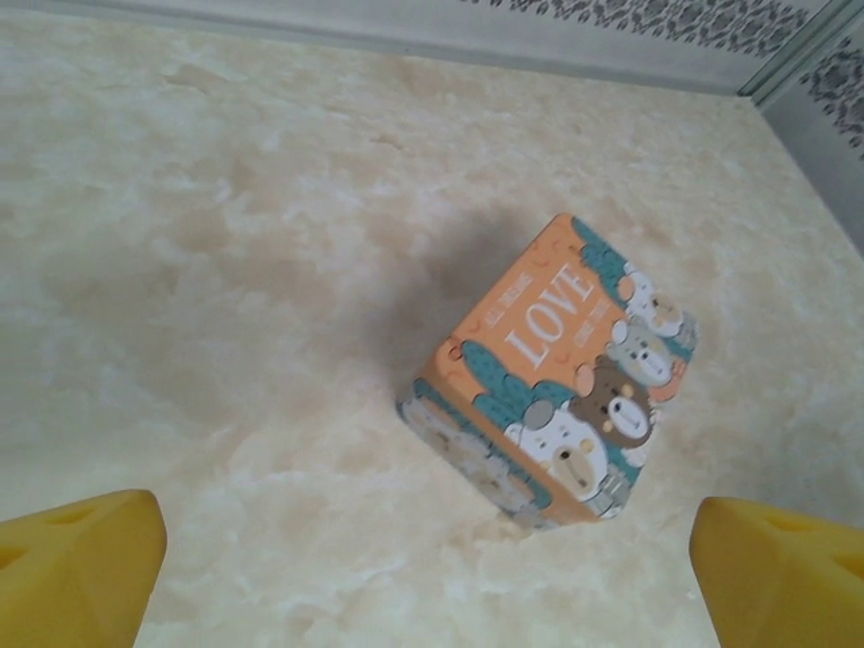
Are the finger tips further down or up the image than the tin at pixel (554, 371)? down
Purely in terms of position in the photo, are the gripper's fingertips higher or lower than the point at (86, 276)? lower
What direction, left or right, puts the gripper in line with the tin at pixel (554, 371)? right
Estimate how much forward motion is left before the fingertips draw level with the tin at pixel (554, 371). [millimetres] 191
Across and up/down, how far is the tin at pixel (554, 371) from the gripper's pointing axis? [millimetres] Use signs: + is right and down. (72, 83)
